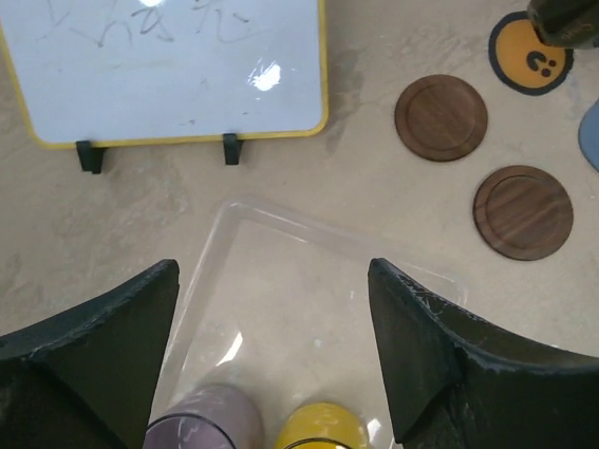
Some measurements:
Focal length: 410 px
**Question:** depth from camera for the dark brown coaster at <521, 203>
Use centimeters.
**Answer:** 38.3 cm

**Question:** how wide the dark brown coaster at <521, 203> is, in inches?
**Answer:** 3.5 in

